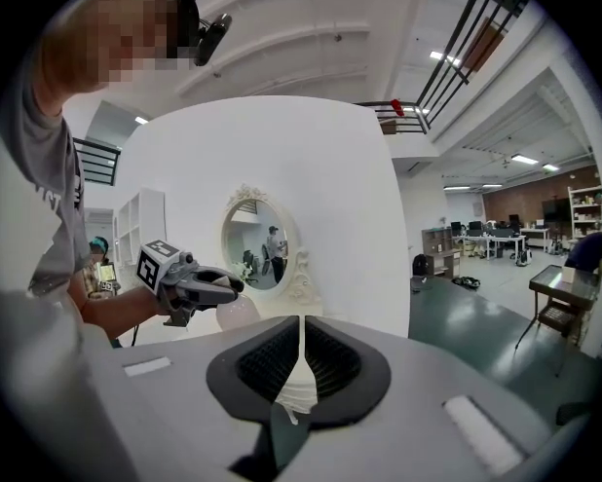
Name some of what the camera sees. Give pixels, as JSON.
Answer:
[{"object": "mirror", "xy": [253, 247]}]

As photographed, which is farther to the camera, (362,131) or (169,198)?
(169,198)

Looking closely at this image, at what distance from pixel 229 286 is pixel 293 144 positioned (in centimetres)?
95.1

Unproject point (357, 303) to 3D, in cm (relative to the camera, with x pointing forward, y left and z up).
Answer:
(83.7, -35.1, -38.7)

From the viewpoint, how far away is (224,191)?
97.2cm

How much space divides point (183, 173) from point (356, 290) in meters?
1.696

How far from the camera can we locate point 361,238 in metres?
0.818

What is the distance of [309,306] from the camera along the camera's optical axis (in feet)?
2.810

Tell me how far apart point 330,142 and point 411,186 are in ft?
12.701

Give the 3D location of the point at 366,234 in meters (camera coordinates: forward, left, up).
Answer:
(0.811, -0.382, 0.040)

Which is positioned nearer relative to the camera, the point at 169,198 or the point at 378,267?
the point at 378,267

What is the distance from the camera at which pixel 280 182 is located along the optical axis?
89.2cm

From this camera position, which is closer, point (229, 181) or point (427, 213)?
point (229, 181)

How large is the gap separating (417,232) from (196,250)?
4.608m

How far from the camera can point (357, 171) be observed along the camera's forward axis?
80.4cm

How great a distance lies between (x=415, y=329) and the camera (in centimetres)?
141.0

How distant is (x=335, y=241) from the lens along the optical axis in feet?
2.777

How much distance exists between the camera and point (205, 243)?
3.357ft
